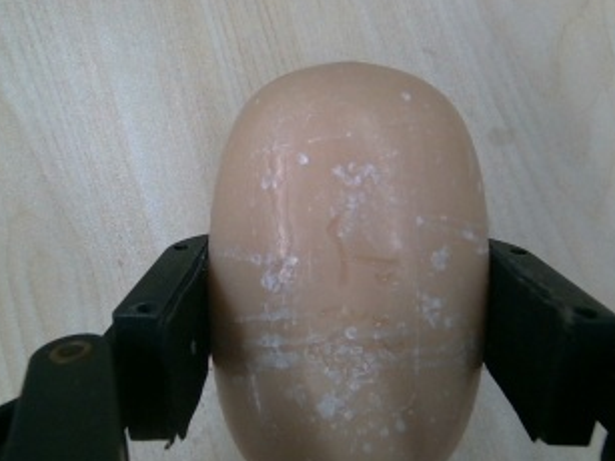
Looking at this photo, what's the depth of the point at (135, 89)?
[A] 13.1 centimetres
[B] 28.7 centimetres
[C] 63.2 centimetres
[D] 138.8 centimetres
A
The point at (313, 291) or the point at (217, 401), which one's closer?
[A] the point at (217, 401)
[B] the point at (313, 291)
B
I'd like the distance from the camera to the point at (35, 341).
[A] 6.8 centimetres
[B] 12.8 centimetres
B
